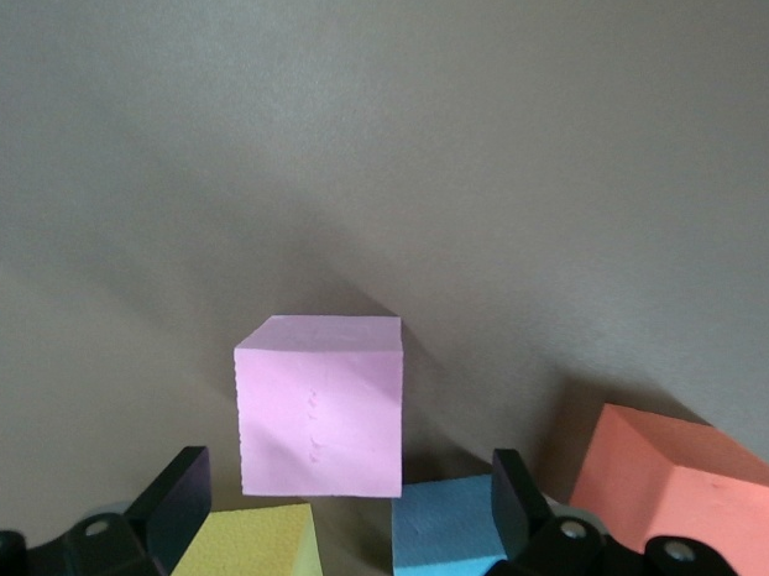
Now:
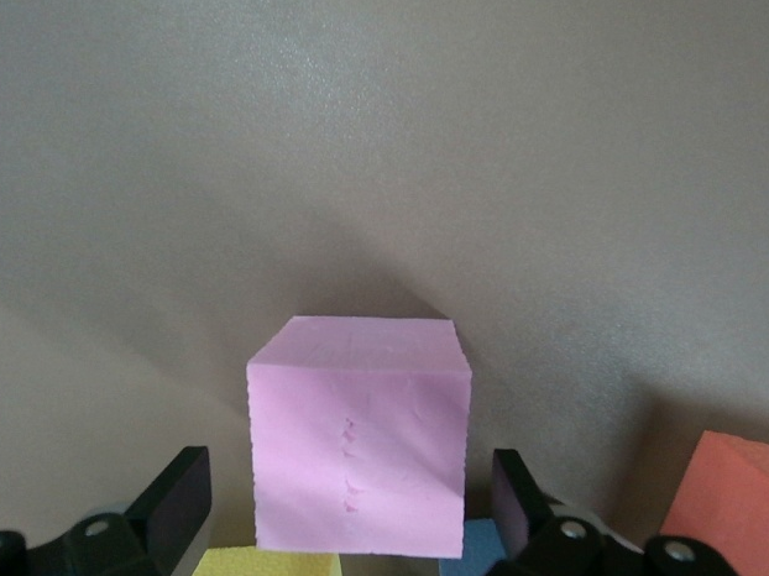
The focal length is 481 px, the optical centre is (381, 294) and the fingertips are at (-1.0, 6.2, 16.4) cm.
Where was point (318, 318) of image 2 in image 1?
[292, 316]
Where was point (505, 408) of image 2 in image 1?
[445, 388]
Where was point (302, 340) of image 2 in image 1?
[277, 332]
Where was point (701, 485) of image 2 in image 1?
[605, 449]
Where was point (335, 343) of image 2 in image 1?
[303, 334]
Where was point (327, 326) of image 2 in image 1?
[298, 323]
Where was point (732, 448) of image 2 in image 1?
[628, 418]
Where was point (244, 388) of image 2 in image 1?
[231, 367]
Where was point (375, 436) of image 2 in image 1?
[332, 403]
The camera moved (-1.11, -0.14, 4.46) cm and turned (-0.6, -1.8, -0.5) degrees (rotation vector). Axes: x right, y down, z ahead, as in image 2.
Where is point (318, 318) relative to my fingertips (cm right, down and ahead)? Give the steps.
Match in image 1: (292, 316)
Lens distortion: small, but the parallax is too slight for a reliable depth
Depth by eye ≈ 18.7 cm
Right of the camera = (x − centre x) × depth / focal length = (318 − 381) × 18.7 / 481 = -2.4 cm
Down from the camera = (y − centre y) × depth / focal length = (318 − 294) × 18.7 / 481 = 0.9 cm
Offset = (right, down, depth) − fingertips = (-2.4, 0.9, 18.7) − (-1.0, 6.2, 16.4) = (-1.4, -5.3, 2.3) cm
If I closed now, would that point be between the fingertips? no
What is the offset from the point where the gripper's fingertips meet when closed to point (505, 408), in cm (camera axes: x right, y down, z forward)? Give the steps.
Match in image 1: (445, 388)
Lens distortion: small
Corrected for the turn = (445, 388) rotated by (0.6, 1.8, 0.5) degrees = (459, 384)
Parallax in x = 459 − 505 = -46 px
Pixels from centre = 459 − 381 = 78 px
Depth = (focal length × move right − pixels from centre × move ahead) / parallax = (481 × (-1.11) − 78 × 4.46) / (-46) = (-533.91 − 347.88) / (-46) = -881.79 / (-46) = 19.2 cm
Right of the camera = (x − centre x) × depth / focal length = (505 − 381) × 19.2 / 481 = 4.9 cm
Down from the camera = (y − centre y) × depth / focal length = (408 − 294) × 19.2 / 481 = 4.6 cm
Offset = (right, down, depth) − fingertips = (4.9, 4.6, 19.2) − (-1.0, 6.2, 16.4) = (5.9, -1.6, 2.8) cm
If I closed now, would that point be between the fingertips? no
